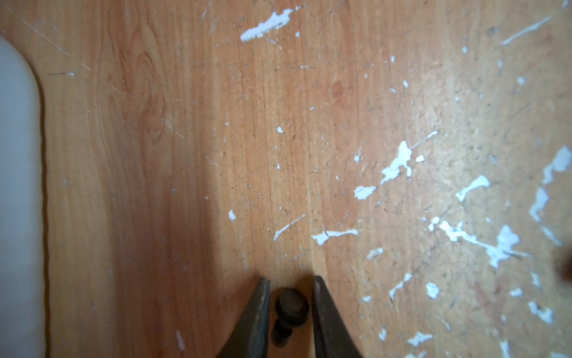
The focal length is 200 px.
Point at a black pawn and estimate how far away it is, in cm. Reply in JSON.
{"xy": [293, 306], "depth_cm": 8.9}
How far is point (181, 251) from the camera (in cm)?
10.4
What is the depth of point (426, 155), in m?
0.090
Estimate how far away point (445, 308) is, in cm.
8.9
